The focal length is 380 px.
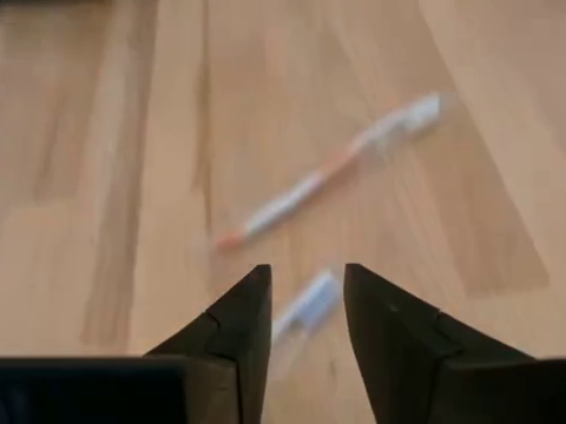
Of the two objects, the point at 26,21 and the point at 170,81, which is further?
the point at 26,21

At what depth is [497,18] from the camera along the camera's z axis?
1.073 feet

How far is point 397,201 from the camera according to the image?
0.240 m

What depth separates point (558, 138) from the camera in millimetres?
260

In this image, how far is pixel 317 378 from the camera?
0.625 ft

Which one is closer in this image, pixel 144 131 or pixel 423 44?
pixel 144 131

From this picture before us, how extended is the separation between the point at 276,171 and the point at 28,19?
308 millimetres

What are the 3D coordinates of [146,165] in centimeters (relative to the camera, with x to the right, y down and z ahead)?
(-9.6, -3.3, 26.2)

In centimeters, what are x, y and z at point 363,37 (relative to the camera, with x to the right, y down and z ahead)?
(6.8, -14.7, 32.1)

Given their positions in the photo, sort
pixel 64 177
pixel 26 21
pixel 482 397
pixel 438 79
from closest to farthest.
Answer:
1. pixel 482 397
2. pixel 64 177
3. pixel 438 79
4. pixel 26 21

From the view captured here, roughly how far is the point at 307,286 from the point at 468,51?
0.778 feet

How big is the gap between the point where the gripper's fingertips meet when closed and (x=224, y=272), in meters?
0.119

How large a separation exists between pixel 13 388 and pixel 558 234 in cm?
26.6

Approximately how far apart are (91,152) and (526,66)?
1.098 feet

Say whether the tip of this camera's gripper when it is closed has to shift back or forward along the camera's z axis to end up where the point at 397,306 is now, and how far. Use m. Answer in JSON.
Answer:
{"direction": "back", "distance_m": 0.033}

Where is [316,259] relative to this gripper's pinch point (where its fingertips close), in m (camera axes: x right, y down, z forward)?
(0.013, 0.009, 0.113)

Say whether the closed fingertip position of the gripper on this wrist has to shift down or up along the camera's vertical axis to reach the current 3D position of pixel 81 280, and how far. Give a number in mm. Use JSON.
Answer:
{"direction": "down", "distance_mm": 22}

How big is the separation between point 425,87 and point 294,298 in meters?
0.190

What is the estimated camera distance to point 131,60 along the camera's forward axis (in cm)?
31.9

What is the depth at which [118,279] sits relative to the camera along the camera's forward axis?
8.68 inches

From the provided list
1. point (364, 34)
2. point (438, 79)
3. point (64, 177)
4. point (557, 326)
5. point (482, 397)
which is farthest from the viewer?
point (364, 34)

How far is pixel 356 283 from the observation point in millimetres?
92

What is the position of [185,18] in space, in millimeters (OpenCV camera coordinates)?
(-90, -179, 346)

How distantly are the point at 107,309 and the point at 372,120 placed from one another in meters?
0.213

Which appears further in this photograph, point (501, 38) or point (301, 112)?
point (501, 38)

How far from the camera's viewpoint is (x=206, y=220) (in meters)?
0.238

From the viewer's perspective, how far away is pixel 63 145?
0.901 ft
